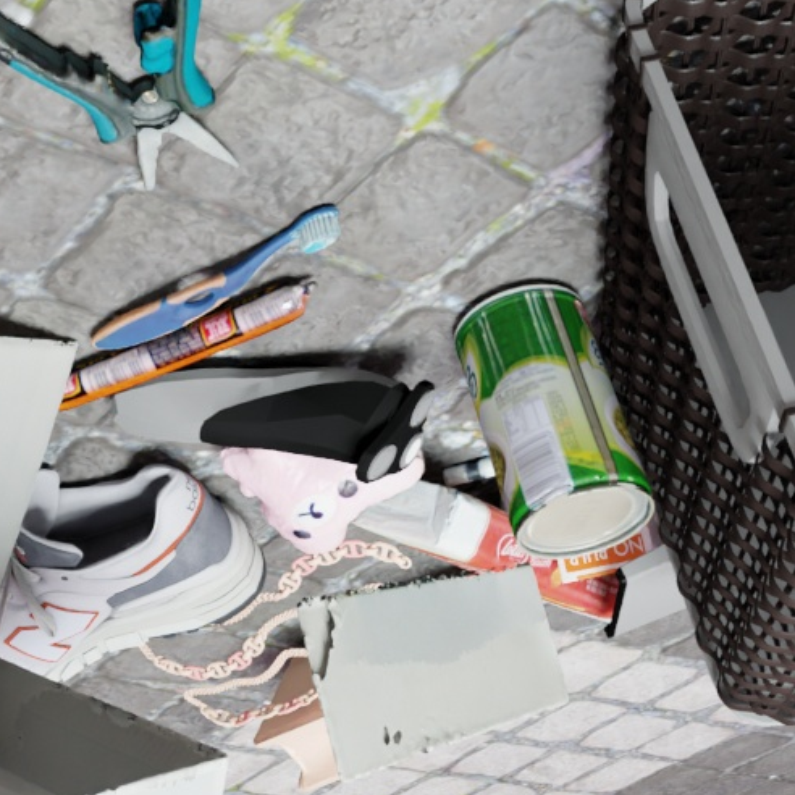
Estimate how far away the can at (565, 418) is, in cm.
71.4
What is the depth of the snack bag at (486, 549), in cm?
88.6
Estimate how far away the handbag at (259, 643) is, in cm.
94.2
